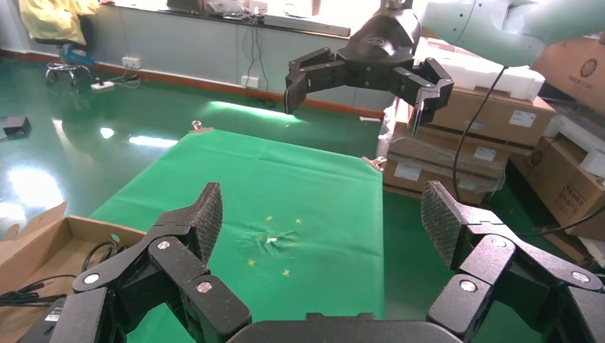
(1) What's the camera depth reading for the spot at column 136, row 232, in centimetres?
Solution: Roughly 54.5 centimetres.
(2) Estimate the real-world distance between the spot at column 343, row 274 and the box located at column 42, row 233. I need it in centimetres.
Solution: Roughly 52.2 centimetres.
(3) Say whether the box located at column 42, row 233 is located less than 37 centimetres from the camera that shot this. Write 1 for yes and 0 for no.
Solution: 0
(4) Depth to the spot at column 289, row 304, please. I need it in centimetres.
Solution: Roughly 50.9 centimetres.
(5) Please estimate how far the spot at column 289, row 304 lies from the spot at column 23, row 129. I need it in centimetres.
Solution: Roughly 287.2 centimetres.
